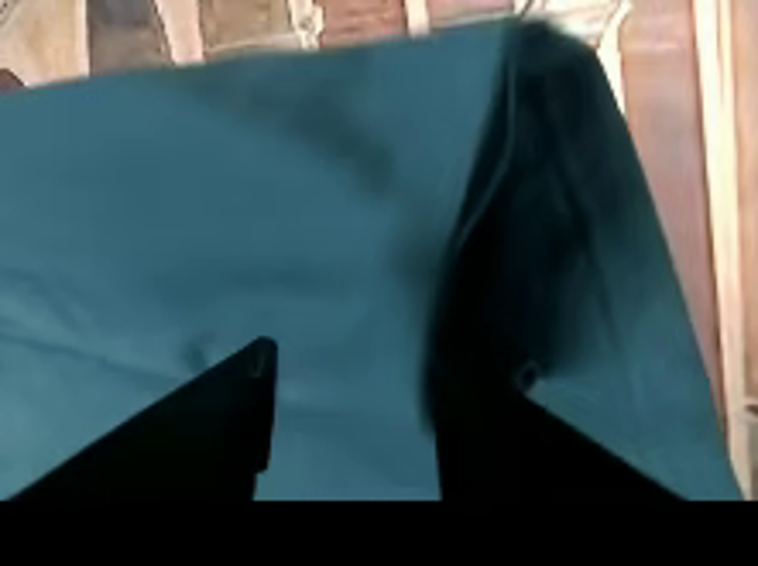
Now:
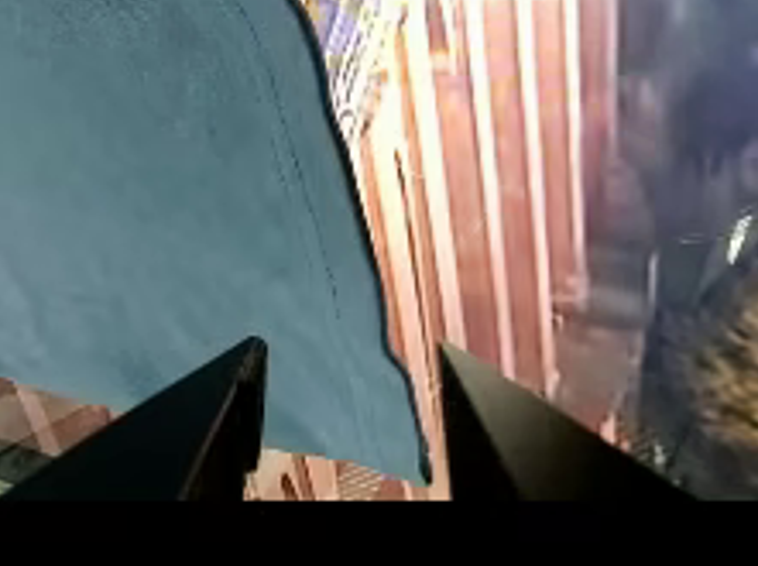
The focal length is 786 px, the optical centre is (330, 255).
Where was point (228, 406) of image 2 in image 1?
on the gripper
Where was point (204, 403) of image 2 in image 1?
on the gripper
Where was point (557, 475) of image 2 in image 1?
on the gripper
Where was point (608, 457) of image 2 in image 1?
on the gripper
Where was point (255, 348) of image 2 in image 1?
on the gripper
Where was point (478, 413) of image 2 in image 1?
on the gripper
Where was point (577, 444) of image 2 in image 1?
on the gripper
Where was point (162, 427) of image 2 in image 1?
on the gripper
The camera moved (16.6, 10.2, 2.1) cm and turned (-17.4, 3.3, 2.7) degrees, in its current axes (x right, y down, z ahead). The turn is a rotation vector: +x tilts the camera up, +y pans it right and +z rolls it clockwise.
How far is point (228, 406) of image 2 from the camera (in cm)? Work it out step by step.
Same point in image 1: it moves with the camera, so can't triangulate
Depth: about 13.2 cm
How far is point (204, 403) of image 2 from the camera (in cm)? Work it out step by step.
Same point in image 1: it moves with the camera, so can't triangulate
Depth: about 12.8 cm
